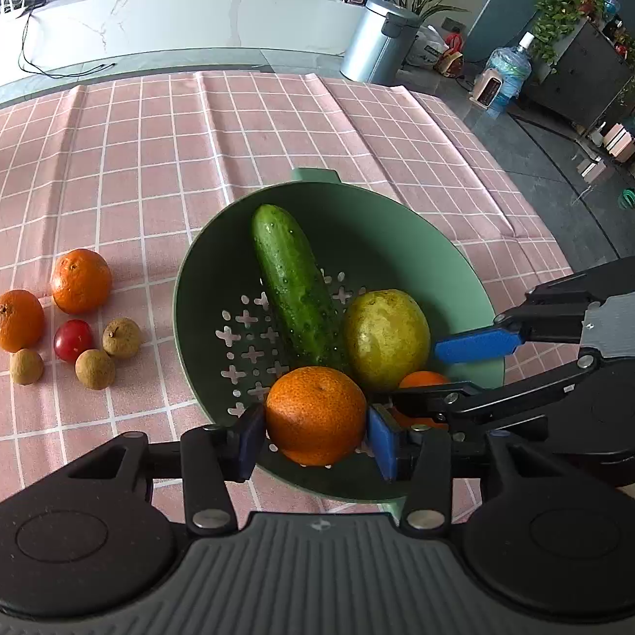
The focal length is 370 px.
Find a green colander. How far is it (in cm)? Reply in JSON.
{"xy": [415, 234], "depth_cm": 24.6}
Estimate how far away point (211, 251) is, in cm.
19.3
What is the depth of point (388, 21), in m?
1.021
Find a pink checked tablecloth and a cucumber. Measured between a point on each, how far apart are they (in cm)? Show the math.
Pink checked tablecloth: pixel (73, 161), depth: about 27.2 cm
Cucumber: pixel (294, 288), depth: about 20.1 cm
Offset in the image plane: about 27.0 cm
Depth offset = 27.2 - 20.1 = 7.1 cm
Distance = sqrt(offset in the image plane^2 + depth offset^2) = sqrt(27.0^2 + 7.1^2) = 27.9 cm
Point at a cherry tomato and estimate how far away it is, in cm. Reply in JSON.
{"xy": [72, 339], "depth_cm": 19.1}
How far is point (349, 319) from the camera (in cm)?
22.9
